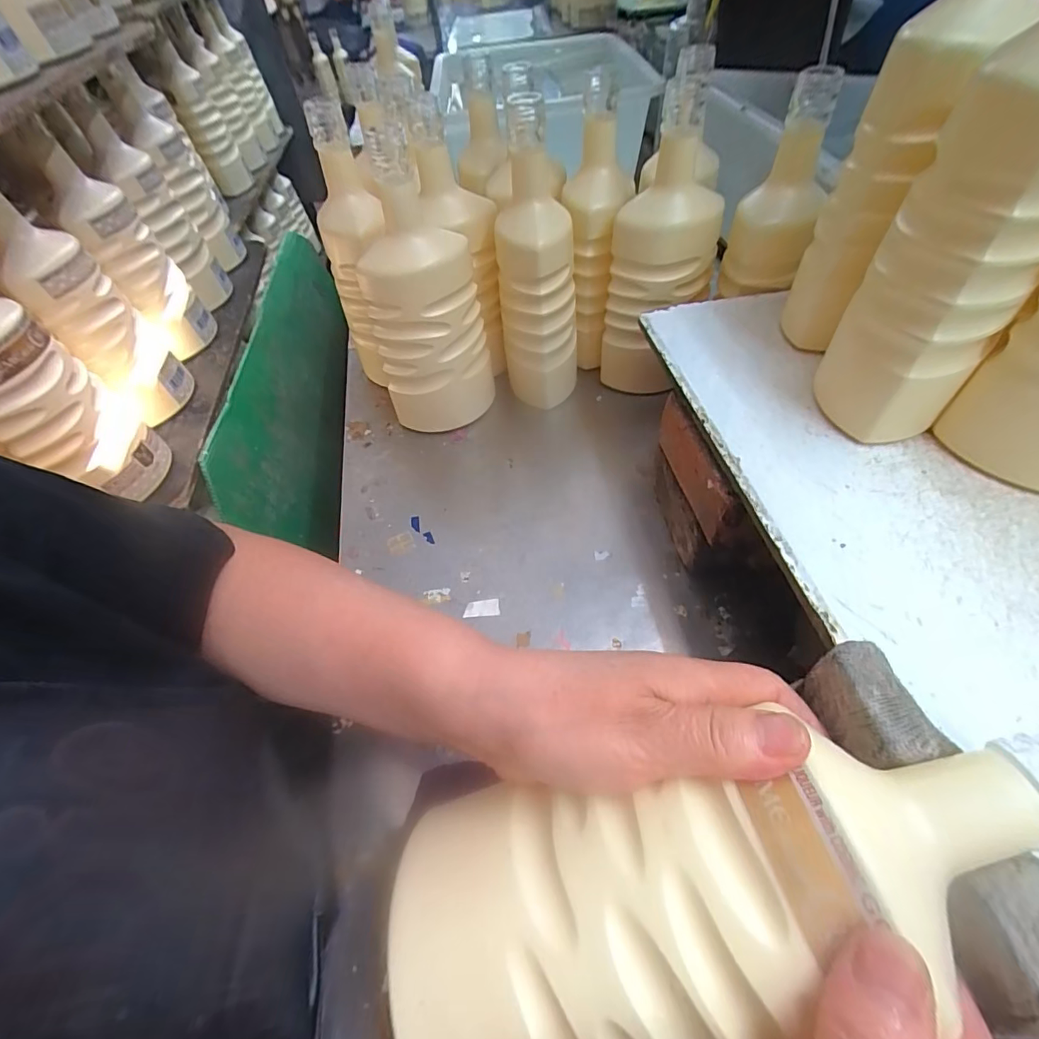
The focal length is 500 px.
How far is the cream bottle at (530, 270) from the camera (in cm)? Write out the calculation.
Edge pixels: (522, 94), (548, 410)
Physical span ≈ 30.0 cm
Span in the image = √((548 − 522)² + (410 − 94)²) = 317 px
Depth = focal length × physical span ÷ span in the image = 500 × 30.0 ÷ 317 = 47.3 cm
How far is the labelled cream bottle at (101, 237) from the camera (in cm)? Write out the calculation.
Edge pixels: (16, 129), (211, 342)
Physical span ≈ 31.6 cm
Span in the image = √((211 − 16)² + (342 − 129)²) = 289 px
Depth = focal length × physical span ÷ span in the image = 500 × 31.6 ÷ 289 = 54.7 cm
